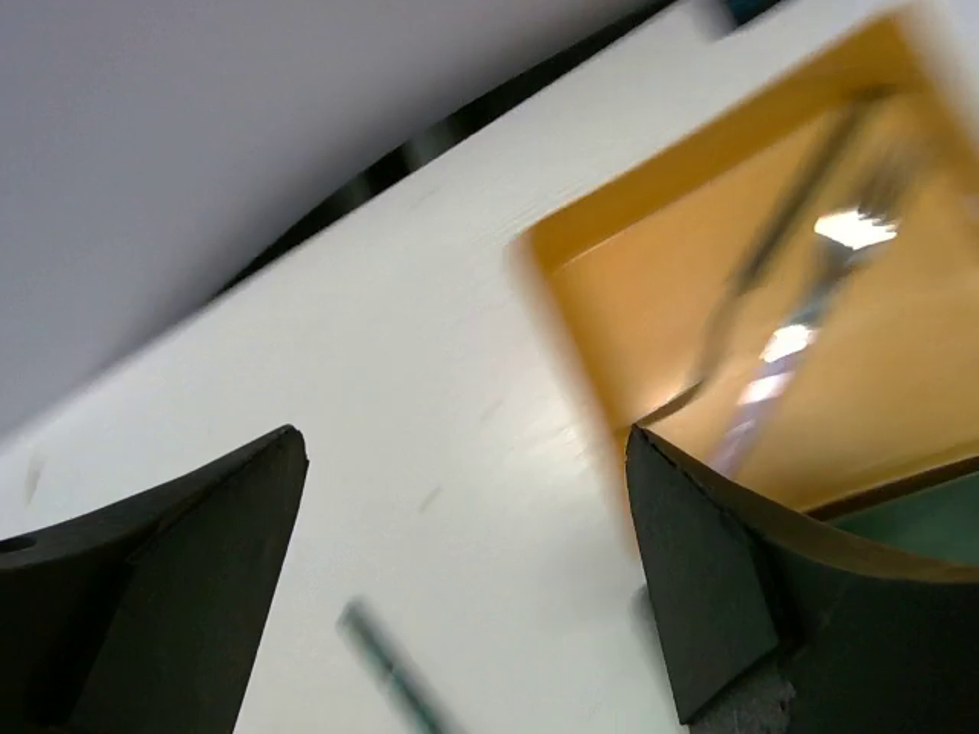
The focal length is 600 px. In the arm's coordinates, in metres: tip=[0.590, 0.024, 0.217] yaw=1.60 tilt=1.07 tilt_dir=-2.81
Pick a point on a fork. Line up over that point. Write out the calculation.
Fork: pixel (851, 236)
Going straight down, the gripper lands at: (656, 442)
Offset right in the image ≈ 0.098 m
Offset up in the image ≈ 0.099 m
Image right, in the arm's axes = (cos(yaw), sin(yaw)) = (cos(1.60), sin(1.60)) = (-0.029, 1.000)
Image up, in the arm's axes = (-sin(yaw), cos(yaw)) = (-1.000, -0.029)
Move = offset right × image right + offset up × image up = 0.098 × (-0.029, 1.000) + 0.099 × (-1.000, -0.029) = (-0.102, 0.095) m
Goal = tip + move = (0.590, 0.024) + (-0.102, 0.095) = (0.488, 0.119) m
Distance to move = √((-0.102)² + 0.095²) = 0.139 m
Lined up to begin with (within 0.02 m)? 0.139 ≥ 0.02, so no
